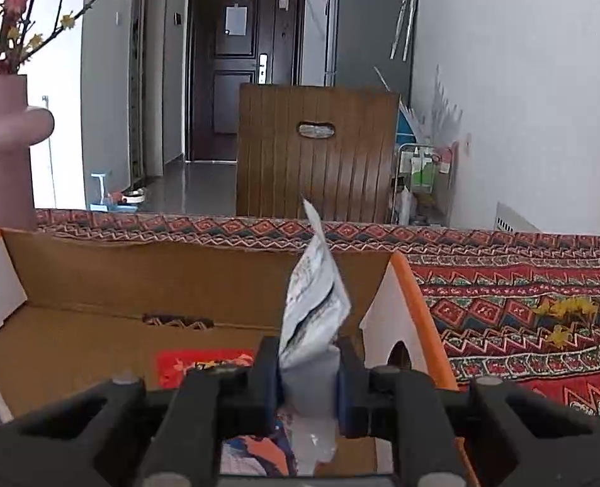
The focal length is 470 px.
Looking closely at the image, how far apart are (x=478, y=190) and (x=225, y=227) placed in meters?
1.302

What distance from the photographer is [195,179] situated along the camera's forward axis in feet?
13.323

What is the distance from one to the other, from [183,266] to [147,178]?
3596mm

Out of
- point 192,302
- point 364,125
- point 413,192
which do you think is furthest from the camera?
point 413,192

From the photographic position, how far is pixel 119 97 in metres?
3.033

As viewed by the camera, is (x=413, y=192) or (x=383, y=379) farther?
(x=413, y=192)

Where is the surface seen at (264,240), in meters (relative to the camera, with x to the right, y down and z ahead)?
(-0.041, -0.004, 0.545)

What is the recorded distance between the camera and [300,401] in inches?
4.49

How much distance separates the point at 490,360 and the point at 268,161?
883mm

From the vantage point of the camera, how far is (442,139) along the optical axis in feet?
7.008

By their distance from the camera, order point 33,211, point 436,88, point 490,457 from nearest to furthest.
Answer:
point 490,457 < point 33,211 < point 436,88

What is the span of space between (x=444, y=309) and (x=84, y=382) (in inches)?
11.62

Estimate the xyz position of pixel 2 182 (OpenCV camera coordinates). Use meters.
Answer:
(-0.316, -0.063, 0.423)

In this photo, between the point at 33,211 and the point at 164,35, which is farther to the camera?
the point at 164,35

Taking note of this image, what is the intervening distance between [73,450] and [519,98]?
4.907ft

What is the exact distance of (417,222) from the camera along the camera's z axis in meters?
2.058

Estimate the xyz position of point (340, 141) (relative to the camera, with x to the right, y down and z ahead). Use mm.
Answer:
(98, -245, 1110)

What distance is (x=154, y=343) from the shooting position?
1.060ft

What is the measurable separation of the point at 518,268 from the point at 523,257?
0.135 ft

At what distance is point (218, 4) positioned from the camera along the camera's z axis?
420.0 cm

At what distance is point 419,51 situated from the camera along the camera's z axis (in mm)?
2623

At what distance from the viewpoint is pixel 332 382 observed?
0.372 ft

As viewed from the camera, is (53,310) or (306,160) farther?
(306,160)
